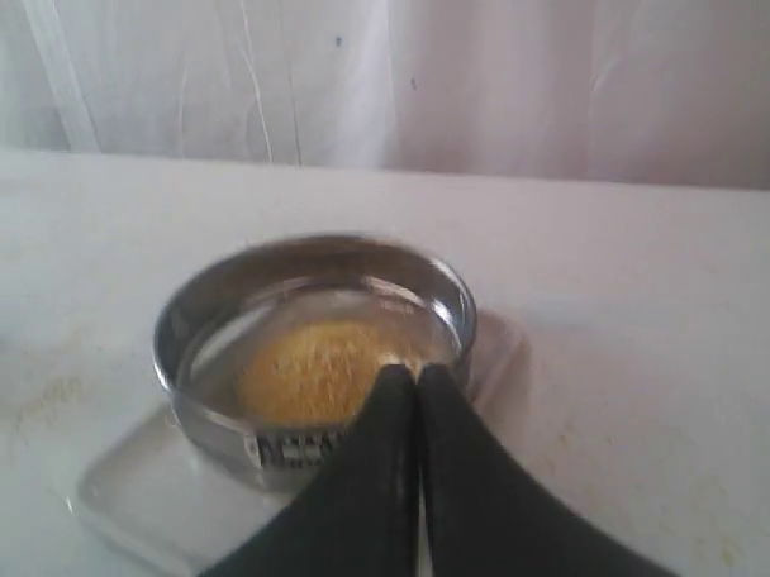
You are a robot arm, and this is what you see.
Input: Please find the distance between the white tray at pixel column 138, row 500 and the gripper's fingertips. Answer in centimetres. Say it as you would aloud.
Output: Thirty centimetres
